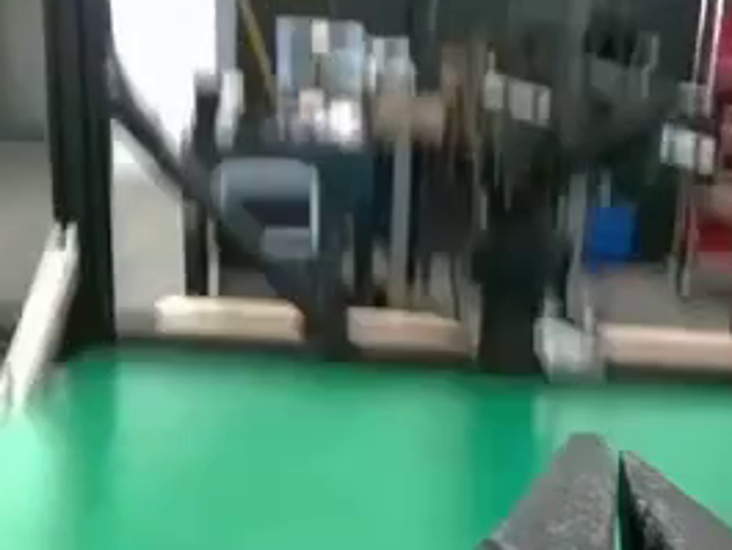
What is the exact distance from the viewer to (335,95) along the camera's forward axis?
8.883 feet

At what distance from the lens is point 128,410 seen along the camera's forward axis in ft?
2.233

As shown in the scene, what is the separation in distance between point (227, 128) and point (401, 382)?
6.956 feet

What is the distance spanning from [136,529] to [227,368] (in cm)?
28.6

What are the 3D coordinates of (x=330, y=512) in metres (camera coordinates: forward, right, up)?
(0.519, -0.019, -0.138)

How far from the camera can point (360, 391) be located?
0.732m

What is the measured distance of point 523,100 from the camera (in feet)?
1.895

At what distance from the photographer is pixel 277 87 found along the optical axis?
2.742m

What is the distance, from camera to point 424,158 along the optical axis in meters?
2.804

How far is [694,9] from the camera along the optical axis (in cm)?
382.8

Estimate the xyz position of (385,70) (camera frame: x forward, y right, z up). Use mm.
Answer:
(2915, 72, 656)

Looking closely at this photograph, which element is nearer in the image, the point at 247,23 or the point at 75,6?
the point at 75,6

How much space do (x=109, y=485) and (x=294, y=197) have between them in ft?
7.046

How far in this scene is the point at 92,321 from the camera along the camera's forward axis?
78.6 cm

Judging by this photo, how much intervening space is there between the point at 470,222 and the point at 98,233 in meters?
0.306

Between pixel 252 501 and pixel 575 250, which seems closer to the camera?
pixel 252 501

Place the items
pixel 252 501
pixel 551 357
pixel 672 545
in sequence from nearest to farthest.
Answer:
pixel 672 545
pixel 252 501
pixel 551 357

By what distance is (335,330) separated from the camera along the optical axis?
0.762 m

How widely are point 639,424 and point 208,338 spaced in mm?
391

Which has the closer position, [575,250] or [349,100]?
[575,250]

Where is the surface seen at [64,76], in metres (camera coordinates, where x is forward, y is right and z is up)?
(0.742, -0.229, 0.154)

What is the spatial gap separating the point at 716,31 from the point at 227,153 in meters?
2.356

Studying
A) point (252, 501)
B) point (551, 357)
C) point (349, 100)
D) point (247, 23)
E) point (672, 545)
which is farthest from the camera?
point (247, 23)
